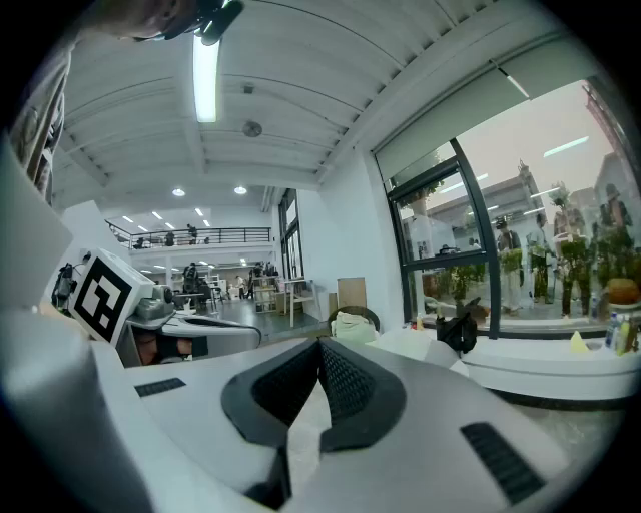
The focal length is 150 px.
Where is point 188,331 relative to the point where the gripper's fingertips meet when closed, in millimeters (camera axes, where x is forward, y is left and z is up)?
(1, 116, -12)

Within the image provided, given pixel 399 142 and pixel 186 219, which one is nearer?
pixel 399 142

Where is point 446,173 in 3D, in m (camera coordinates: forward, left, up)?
(1.030, -1.159, 0.811)

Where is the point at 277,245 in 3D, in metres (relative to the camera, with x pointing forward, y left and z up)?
(5.516, 1.576, 0.597)

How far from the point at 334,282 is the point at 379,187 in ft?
5.008

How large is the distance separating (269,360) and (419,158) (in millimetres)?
1846

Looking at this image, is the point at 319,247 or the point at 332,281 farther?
the point at 319,247

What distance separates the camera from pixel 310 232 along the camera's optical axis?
3155 mm

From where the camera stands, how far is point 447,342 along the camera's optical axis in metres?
0.856

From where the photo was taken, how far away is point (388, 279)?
4.872 ft

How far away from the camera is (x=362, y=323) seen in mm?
1420

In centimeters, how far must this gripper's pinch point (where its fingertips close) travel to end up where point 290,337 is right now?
231.8

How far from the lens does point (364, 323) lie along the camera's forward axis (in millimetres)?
1416

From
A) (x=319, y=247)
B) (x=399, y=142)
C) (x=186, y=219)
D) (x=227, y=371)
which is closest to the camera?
(x=227, y=371)

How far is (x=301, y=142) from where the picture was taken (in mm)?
1784

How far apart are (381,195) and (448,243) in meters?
0.905

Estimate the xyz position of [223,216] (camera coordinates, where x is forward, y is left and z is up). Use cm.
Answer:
(538.9, 389.7, 182.8)

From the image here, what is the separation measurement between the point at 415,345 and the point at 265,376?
1383 millimetres

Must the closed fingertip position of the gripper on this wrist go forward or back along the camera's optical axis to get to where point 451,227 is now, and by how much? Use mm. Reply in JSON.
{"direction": "forward", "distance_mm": 1003}

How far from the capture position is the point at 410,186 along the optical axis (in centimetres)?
137.8

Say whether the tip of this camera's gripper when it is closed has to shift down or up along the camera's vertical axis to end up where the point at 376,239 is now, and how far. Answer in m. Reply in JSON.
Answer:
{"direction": "up", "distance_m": 0.292}

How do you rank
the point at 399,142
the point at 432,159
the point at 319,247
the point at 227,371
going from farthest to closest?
1. the point at 319,247
2. the point at 399,142
3. the point at 432,159
4. the point at 227,371

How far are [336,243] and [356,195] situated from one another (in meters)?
0.786

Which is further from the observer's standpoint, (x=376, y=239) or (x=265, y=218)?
(x=265, y=218)

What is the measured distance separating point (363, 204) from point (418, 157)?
79.4 cm

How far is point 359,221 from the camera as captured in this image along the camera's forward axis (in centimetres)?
179.7

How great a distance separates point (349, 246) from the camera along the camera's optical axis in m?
2.029
